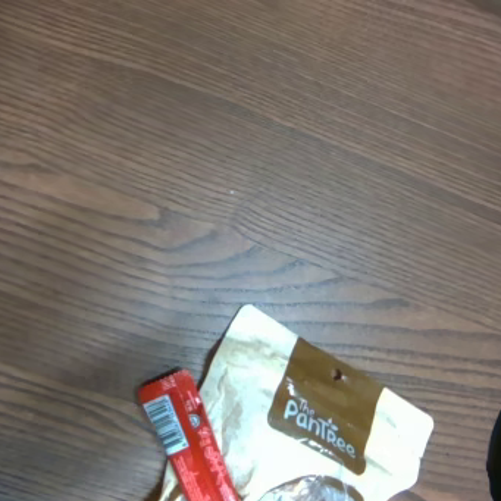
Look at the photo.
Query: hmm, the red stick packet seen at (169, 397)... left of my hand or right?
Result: Left
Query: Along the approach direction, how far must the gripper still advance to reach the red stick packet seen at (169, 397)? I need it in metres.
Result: ~0.148 m
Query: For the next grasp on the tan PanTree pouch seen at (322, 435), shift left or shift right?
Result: Right
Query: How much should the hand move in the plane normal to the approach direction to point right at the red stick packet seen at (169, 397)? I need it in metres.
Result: Left: 0.035 m, down: 0.122 m
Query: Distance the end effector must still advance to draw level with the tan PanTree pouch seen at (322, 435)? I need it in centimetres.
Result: ~14.3 cm
